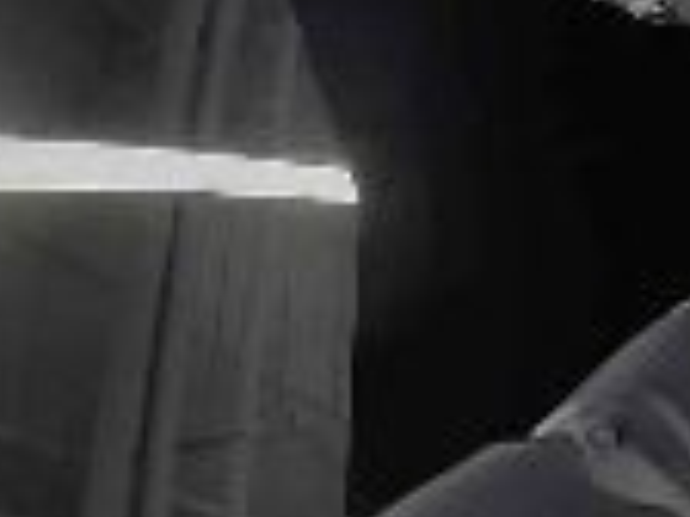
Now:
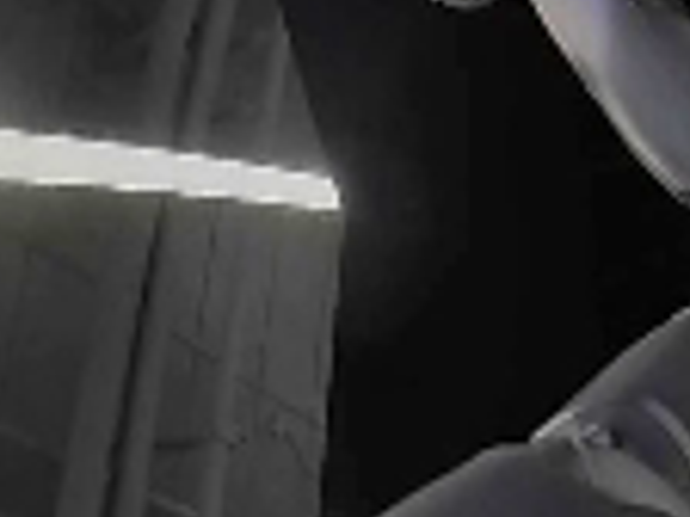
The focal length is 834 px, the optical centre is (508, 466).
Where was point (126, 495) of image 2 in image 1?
[151, 497]
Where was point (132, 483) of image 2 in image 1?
[157, 484]
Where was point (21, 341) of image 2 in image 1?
[42, 349]
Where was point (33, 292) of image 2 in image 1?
[52, 299]
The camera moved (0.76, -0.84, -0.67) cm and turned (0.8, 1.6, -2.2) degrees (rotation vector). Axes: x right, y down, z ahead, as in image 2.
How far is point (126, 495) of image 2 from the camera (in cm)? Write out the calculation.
Match in image 1: (151, 497)
Lens distortion: too large to triangulate
Depth by eye ~ 265.6 cm
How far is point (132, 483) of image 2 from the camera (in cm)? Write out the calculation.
Match in image 1: (157, 484)
Lens distortion: too large to triangulate
Depth by eye ~ 264.1 cm
